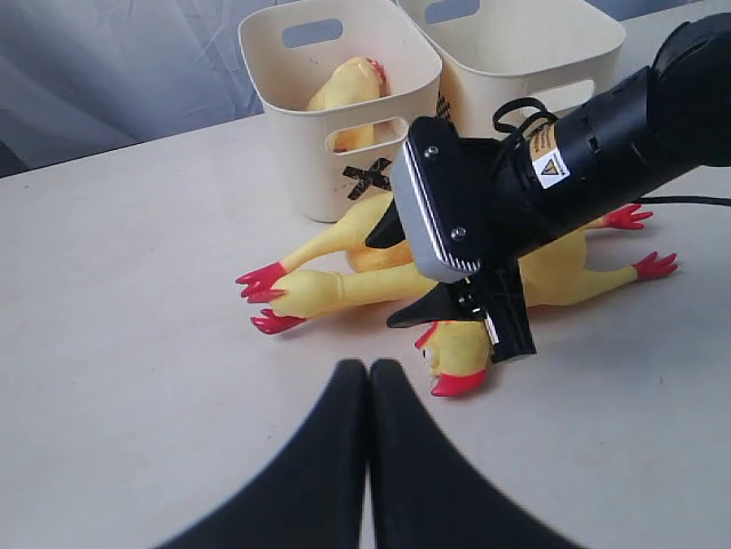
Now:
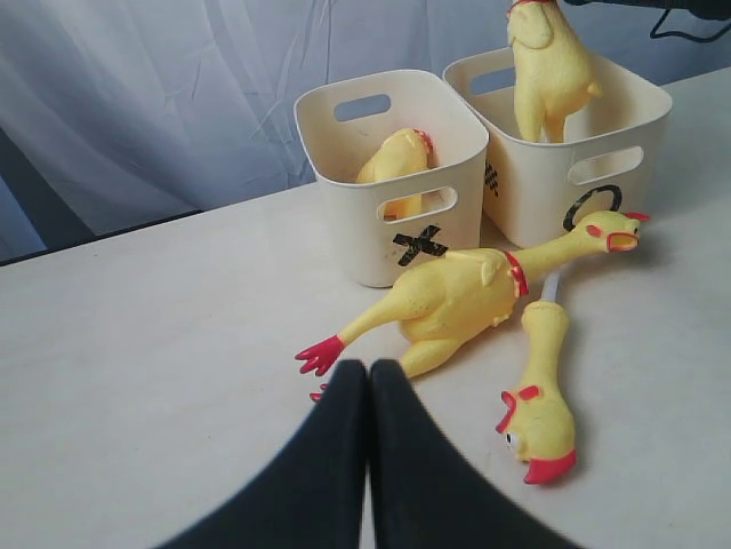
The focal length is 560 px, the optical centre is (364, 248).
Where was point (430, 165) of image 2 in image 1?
[382, 95]
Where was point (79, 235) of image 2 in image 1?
[10, 167]
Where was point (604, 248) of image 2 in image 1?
hidden
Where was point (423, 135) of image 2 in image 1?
[376, 65]
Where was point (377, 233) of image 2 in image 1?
[326, 165]
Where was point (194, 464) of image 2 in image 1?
[137, 398]
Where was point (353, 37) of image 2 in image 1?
out of view
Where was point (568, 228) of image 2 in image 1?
hidden
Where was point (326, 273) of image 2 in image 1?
[274, 208]
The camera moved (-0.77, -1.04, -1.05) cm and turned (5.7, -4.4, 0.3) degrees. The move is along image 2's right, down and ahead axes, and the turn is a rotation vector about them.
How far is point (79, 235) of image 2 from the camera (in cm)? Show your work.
Match in image 1: (10, 167)
Lens distortion: small
With the camera's turn undone = (10, 167) rotated by (-5.7, 4.4, -0.3) degrees = (70, 227)
Shift in x = 70 - 79 = -9 px, too small to triangulate
Estimated depth ≈ 105.5 cm
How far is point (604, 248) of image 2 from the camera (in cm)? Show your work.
Match in image 1: hidden, so can't triangulate
Estimated depth ≈ 53.7 cm
